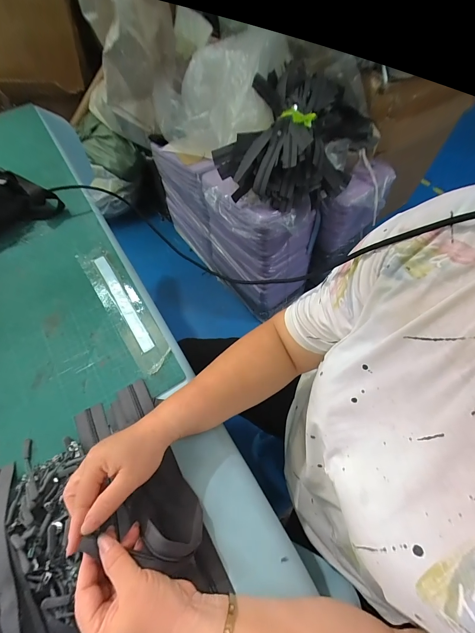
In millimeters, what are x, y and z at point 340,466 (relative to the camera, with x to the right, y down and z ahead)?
(101, 148, 283)

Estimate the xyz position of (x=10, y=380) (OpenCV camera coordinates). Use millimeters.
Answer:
(-333, 94, 423)

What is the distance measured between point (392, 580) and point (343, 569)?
0.259m

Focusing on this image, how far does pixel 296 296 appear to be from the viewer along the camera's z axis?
1.255 metres

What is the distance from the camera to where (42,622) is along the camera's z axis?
289mm

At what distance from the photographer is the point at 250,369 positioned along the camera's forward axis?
0.379 meters

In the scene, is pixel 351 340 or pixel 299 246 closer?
pixel 351 340

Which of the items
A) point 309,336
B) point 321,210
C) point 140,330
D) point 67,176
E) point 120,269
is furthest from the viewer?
point 321,210

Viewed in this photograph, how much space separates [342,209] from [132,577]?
1014mm

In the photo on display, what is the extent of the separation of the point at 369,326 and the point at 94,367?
1.251ft

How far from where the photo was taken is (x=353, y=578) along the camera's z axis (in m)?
0.403

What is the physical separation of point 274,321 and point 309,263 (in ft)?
2.816

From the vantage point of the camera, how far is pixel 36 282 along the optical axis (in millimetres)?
512

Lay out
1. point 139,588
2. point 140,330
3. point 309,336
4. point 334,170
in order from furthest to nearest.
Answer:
1. point 334,170
2. point 140,330
3. point 309,336
4. point 139,588

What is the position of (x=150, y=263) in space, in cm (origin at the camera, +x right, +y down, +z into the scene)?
(-39.8, -24.6, 132.2)

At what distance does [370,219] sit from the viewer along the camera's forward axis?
3.392 ft

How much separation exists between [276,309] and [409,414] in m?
0.981

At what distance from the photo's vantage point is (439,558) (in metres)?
0.197

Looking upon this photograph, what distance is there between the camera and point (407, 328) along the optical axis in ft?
0.760

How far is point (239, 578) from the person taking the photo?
1.028 feet

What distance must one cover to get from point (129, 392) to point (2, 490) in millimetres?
183

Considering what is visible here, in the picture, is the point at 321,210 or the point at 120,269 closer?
the point at 120,269

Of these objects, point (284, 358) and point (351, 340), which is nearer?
point (351, 340)
